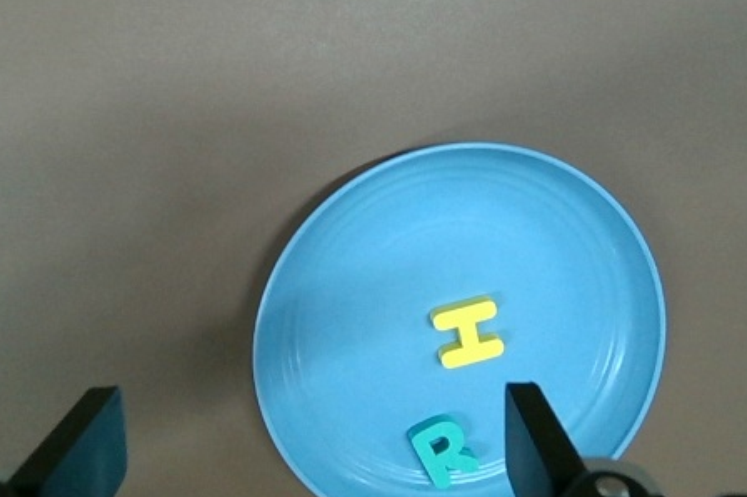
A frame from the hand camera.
The lateral correction needed for the blue plate at column 452, row 222 is to the right.
Along where the gripper points, the separation between its tips and the blue plate at column 452, row 222 is 15.0 centimeters.
